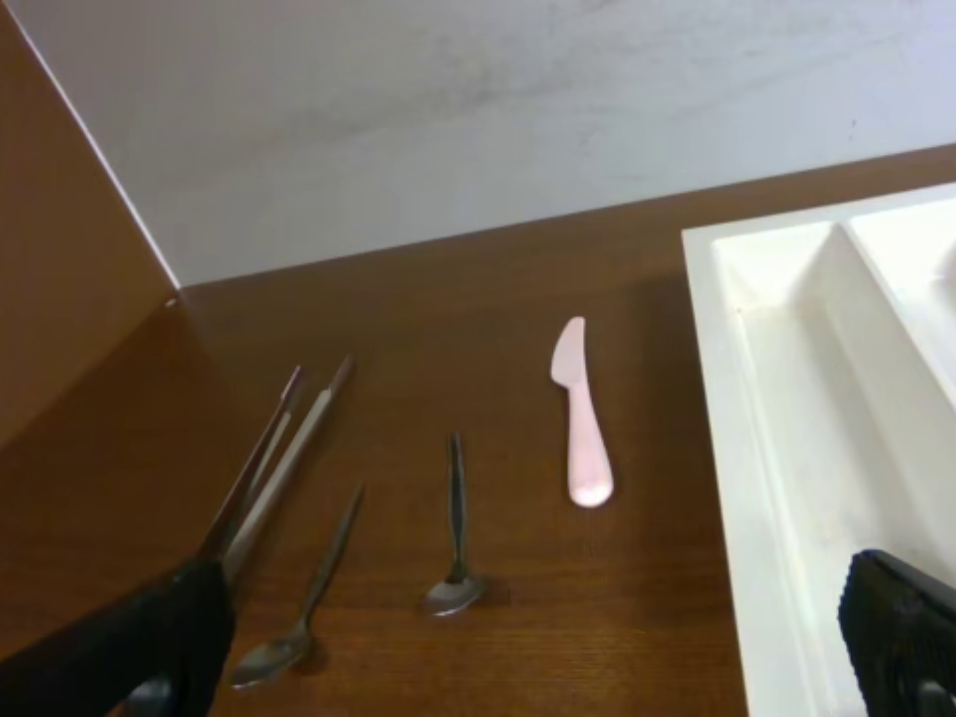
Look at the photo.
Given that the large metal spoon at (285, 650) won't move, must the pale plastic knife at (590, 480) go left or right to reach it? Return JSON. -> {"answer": "left"}
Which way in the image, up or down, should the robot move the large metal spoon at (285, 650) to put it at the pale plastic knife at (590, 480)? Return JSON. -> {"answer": "up"}
